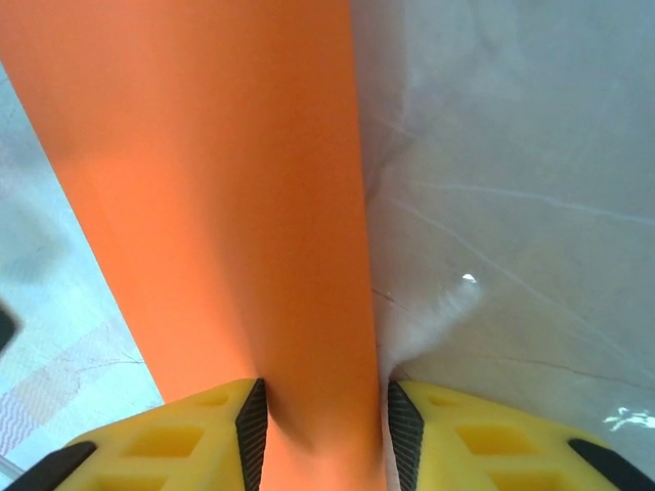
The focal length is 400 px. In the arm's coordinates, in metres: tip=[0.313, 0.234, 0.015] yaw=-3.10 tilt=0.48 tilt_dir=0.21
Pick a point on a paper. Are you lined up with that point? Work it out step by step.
Paper: at (225, 205)
Spot straight below the gripper: (329, 398)
Gap right in the picture ≈ -0.022 m
Gap up in the picture ≈ 0.045 m
Picture right, in the arm's axes = (cos(yaw), sin(yaw)) = (cos(-3.10), sin(-3.10)) = (-0.999, -0.042)
Picture up, in the arm's axes = (-sin(yaw), cos(yaw)) = (0.042, -0.999)
Move = gap right × picture right + gap up × picture up = -0.022 × (-0.999, -0.042) + 0.045 × (0.042, -0.999) = (0.024, -0.044) m
Target = tip + move = (0.313, 0.234) + (0.024, -0.044) = (0.337, 0.190) m
Distance to move = √(0.024² + (-0.044)²) = 0.050 m
Lined up (within 0.02 m)? 0.050 ≥ 0.02, so no
